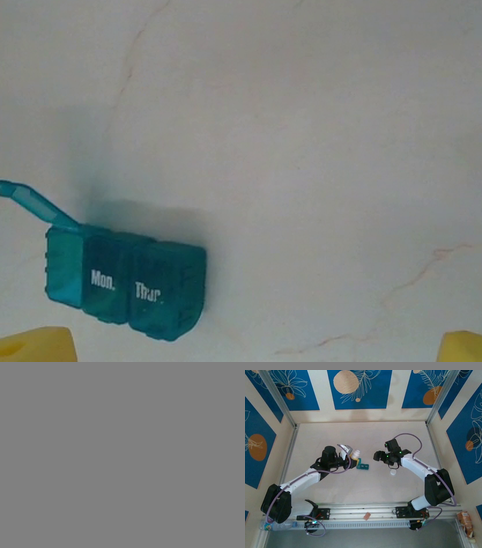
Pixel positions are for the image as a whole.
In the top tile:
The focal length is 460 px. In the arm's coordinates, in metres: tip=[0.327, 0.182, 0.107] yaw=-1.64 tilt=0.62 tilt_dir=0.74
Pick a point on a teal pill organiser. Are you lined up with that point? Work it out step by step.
Teal pill organiser: pixel (125, 281)
Spot straight below the gripper: (365, 263)
Offset right in the image ~ -0.102 m
Offset up in the image ~ -0.016 m
Image right, in the arm's axes = (cos(yaw), sin(yaw)) = (cos(-1.64), sin(-1.64)) = (-0.069, -0.998)
Image up, in the arm's axes = (-sin(yaw), cos(yaw)) = (0.998, -0.069)
Move = offset right * image right + offset up * image up = -0.102 * (-0.069, -0.998) + (-0.016) * (0.998, -0.069) = (-0.009, 0.103) m
Target = tip + move = (0.327, 0.182) + (-0.009, 0.103) = (0.318, 0.285) m
Length of the move = sqrt((-0.009)**2 + 0.103**2) = 0.103 m
Lined up (within 0.02 m)? 0.103 >= 0.02, so no
